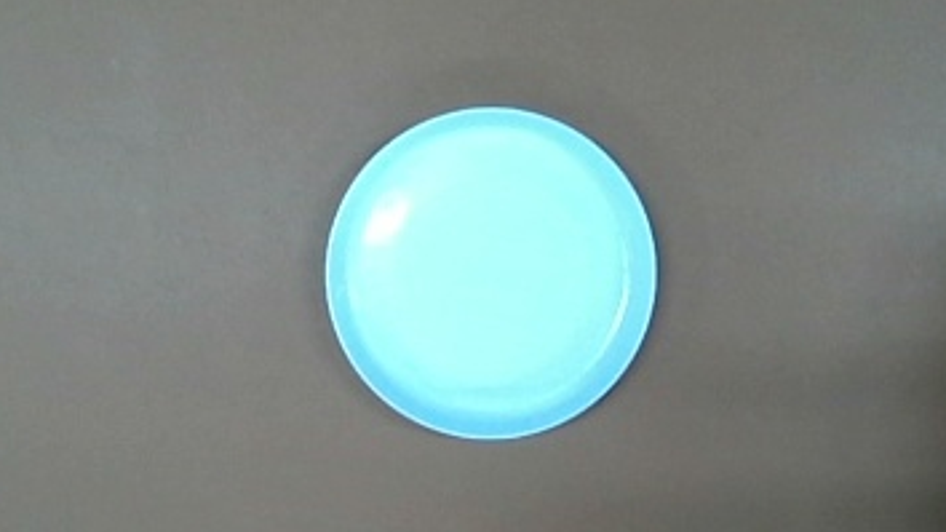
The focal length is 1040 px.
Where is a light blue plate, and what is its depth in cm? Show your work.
Pixel: (490, 255)
Opposite edges: (327, 272), (656, 272)
Apparent span = 656 - 327 = 329 px
Real span ≈ 18.5 cm
Depth = focal length * real span / apparent span = 1040 * 18.5 / 329 = 58.5 cm
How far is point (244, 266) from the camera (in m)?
0.604
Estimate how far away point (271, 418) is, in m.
0.612
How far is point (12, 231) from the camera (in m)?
0.605
